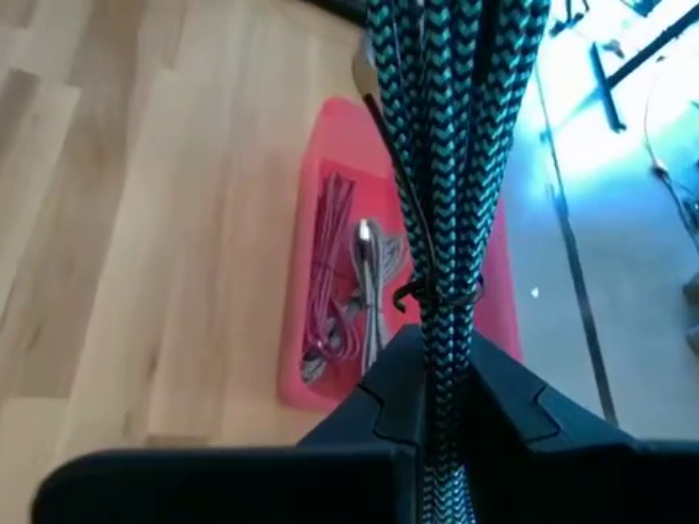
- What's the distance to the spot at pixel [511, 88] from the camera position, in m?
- Around 0.06 m.
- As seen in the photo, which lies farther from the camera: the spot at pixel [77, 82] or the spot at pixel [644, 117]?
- The spot at pixel [644, 117].
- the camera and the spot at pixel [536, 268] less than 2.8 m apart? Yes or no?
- Yes.
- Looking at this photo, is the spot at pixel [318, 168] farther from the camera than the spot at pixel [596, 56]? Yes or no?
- No.
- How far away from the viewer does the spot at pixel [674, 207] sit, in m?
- Around 2.64 m.
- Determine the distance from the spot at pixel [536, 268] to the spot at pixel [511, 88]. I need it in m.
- Around 1.99 m.
